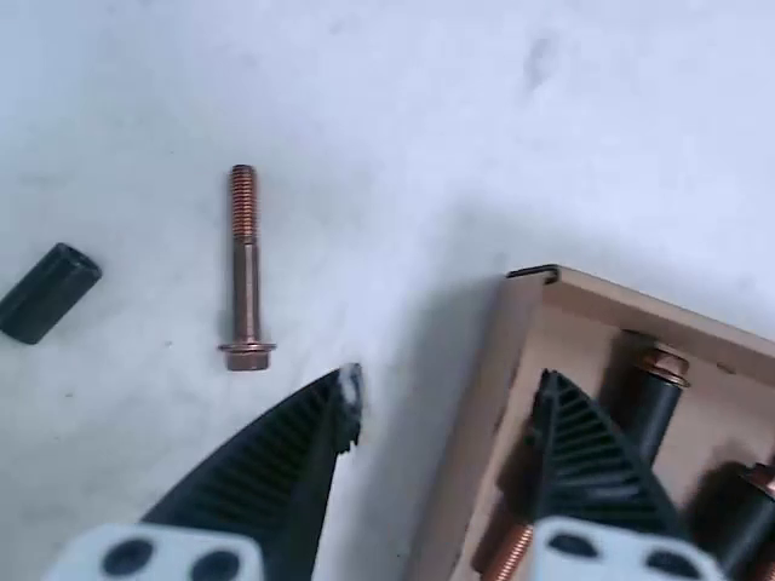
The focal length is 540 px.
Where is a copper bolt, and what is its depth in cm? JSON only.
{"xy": [246, 351], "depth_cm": 19.3}
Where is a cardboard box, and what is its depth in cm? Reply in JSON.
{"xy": [561, 320], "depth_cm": 20.6}
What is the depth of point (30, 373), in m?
0.198
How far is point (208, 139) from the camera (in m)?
0.206
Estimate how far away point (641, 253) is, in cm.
21.8
